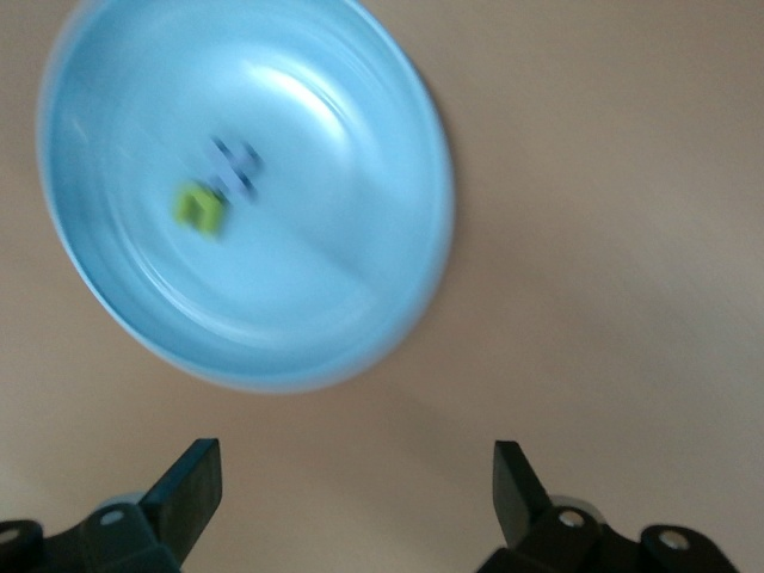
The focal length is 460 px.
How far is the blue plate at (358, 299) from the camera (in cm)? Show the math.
Physical span ≈ 19.7 cm
Edge pixels: (45, 196), (454, 196)
Apparent span = 454 - 45 = 409 px
Distance = focal length × physical span / apparent span = 460 × 19.7 / 409 = 22.2 cm
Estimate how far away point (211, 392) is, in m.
0.281
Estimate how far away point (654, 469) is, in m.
0.255
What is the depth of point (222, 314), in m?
0.254
